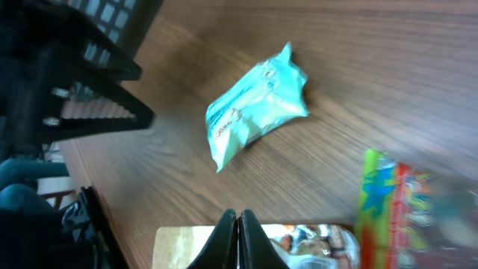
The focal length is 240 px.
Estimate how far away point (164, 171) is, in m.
0.36
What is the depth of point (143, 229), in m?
0.38
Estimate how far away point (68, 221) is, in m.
0.47
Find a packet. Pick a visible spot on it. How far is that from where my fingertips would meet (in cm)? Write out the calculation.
Where the fingertips would meet: pixel (236, 222), depth ~ 9.5 cm
Packet: pixel (261, 103), depth ~ 20.8 cm
Ahead = object depth - fingertip depth = 20.8 - 9.5 = 11.3 cm
Right of the fingertips ~ 2.1 cm
Down from the fingertips ~ -6.0 cm
Distance = sqrt(ahead**2 + right**2 + down**2) = sqrt(11.3**2 + 2.1**2 + (-6.0)**2) = 13.0 cm
